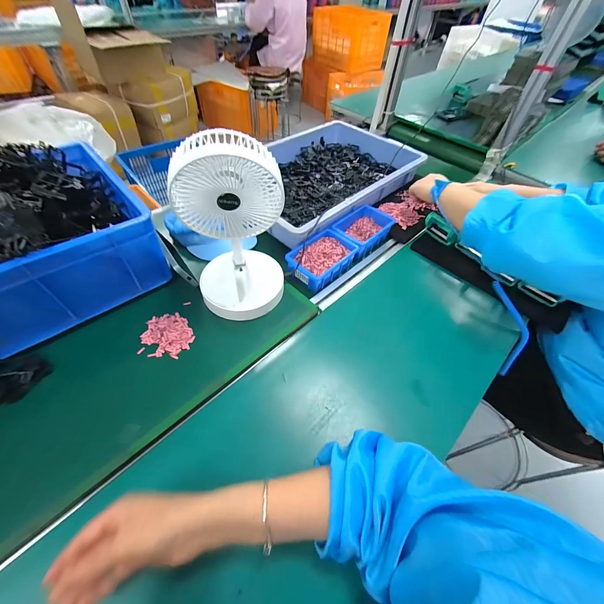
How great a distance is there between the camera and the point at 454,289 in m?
0.64

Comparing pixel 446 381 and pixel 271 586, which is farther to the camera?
pixel 446 381

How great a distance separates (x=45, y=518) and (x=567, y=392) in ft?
2.90

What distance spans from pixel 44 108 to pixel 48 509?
1.63 m

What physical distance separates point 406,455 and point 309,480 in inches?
4.54

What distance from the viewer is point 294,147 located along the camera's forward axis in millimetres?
952

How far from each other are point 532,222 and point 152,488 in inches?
25.67

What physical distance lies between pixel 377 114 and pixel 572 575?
136.7 cm

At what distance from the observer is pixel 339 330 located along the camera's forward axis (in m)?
0.55

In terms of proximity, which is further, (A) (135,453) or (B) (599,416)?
(B) (599,416)

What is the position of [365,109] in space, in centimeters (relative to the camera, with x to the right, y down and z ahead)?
(27.8, -84.5, 122.7)

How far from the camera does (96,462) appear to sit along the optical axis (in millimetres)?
371

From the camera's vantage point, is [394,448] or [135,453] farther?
[135,453]

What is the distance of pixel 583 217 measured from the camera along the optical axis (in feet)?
1.30

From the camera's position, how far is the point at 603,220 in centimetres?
37.9

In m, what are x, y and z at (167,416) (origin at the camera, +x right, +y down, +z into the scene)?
(-0.196, 0.167, 0.409)

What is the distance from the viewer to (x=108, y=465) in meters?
0.37

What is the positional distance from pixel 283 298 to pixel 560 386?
608 mm

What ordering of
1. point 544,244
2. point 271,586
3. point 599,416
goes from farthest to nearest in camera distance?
point 599,416 → point 544,244 → point 271,586

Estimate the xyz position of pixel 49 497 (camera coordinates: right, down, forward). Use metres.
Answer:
(-0.308, 0.239, 0.343)

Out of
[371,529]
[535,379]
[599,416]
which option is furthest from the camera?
[535,379]

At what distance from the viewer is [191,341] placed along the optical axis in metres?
0.49

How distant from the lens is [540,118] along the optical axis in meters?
1.05
